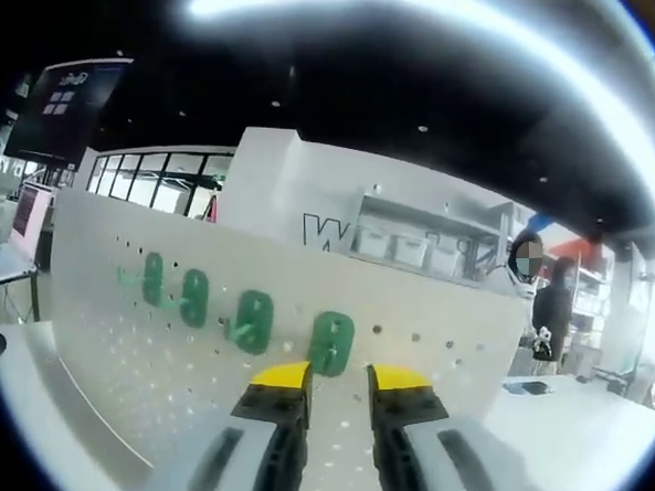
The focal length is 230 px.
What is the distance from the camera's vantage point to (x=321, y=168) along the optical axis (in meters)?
2.726

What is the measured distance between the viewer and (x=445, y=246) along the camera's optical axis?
2.471 meters

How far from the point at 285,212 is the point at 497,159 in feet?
8.433

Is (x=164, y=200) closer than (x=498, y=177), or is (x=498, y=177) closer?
(x=498, y=177)

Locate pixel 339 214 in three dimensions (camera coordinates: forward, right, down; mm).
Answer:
(2623, 137, -349)

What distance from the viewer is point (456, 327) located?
0.131m

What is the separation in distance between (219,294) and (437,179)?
287.8 centimetres

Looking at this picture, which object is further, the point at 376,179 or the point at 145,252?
the point at 376,179

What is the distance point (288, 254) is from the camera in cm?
14.6

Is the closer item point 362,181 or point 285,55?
point 285,55

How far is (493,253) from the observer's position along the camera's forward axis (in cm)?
212.9

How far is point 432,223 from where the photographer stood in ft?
7.500

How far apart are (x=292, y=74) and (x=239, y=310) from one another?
2369 mm

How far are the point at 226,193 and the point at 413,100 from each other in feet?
7.609

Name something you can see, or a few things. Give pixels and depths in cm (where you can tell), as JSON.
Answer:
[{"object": "white pegboard mounting plate", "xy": [433, 348], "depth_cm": 13.1}, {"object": "monitor", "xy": [23, 222]}, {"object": "person", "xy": [549, 309]}]

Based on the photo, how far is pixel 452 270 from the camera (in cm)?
191.9

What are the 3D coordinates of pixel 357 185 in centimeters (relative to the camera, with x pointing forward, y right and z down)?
(263.9, 34.3, -69.3)

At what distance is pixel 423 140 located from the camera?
2.229 m
